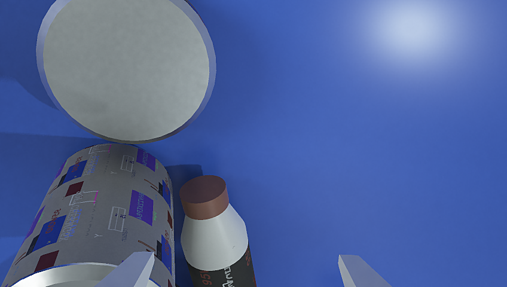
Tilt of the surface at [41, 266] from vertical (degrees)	0
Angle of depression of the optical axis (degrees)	60
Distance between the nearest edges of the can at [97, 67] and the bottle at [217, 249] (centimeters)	4.3
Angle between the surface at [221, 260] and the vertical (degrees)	85
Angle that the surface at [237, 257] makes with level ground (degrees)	33
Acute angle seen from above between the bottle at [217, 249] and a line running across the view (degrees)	83
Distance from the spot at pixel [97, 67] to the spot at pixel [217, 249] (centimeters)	12.9
